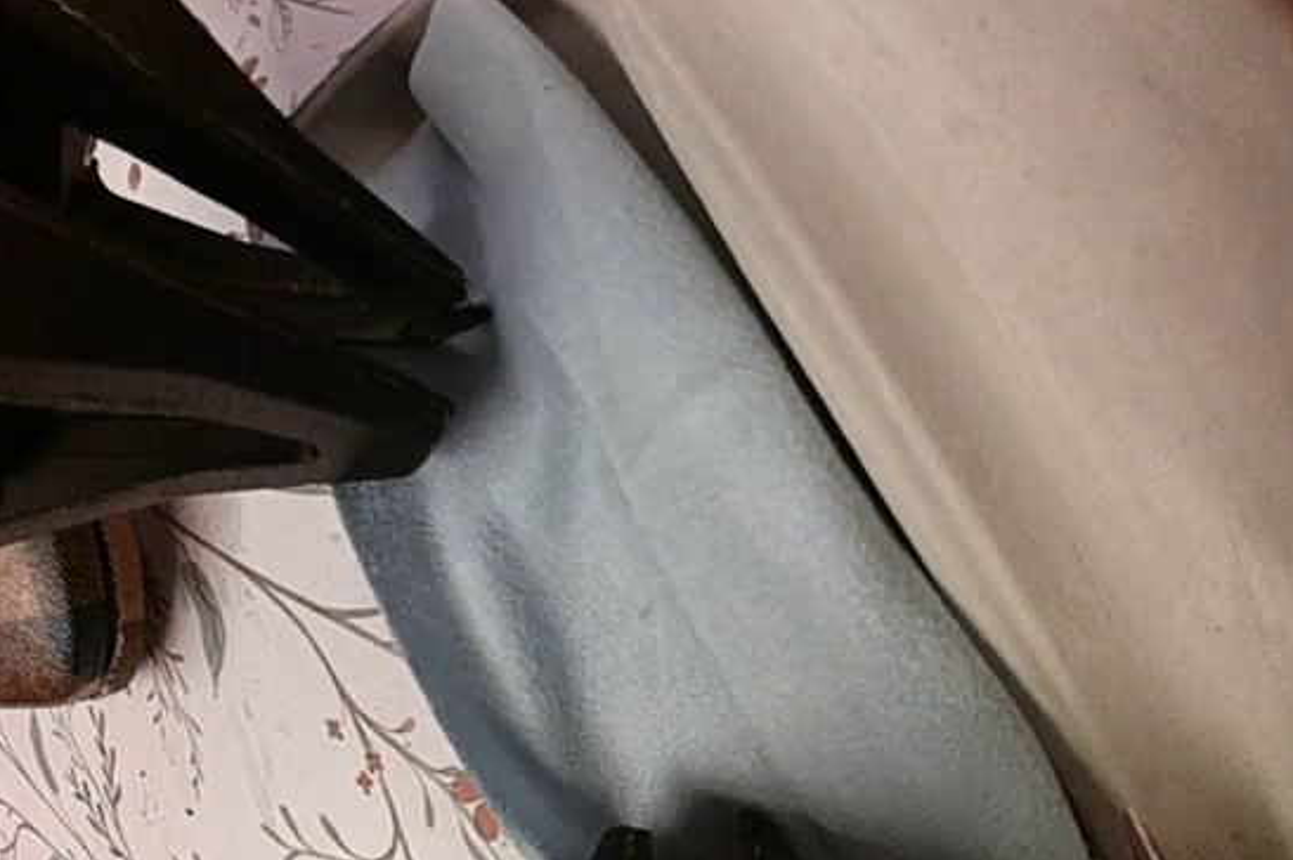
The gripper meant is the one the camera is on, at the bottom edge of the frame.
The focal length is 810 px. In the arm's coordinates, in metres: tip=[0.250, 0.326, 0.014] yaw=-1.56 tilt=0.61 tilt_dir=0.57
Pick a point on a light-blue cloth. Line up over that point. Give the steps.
Light-blue cloth: pixel (658, 608)
Where the gripper would land: (691, 856)
Gap right in the picture: about -0.004 m
Gap up in the picture: about 0.032 m
Picture right, in the arm's axes = (cos(yaw), sin(yaw)) = (cos(-1.56), sin(-1.56)) = (0.011, -1.000)
Picture up, in the arm's axes = (-sin(yaw), cos(yaw)) = (1.000, 0.011)
Move = gap right * picture right + gap up * picture up = -0.004 * (0.011, -1.000) + 0.032 * (1.000, 0.011) = (0.032, 0.004) m
Goal = tip + move = (0.250, 0.326) + (0.032, 0.004) = (0.282, 0.330) m
Distance to move = sqrt(0.032^2 + 0.004^2) = 0.032 m
Lined up to begin with (within 0.02 m)? 0.032 >= 0.02, so no
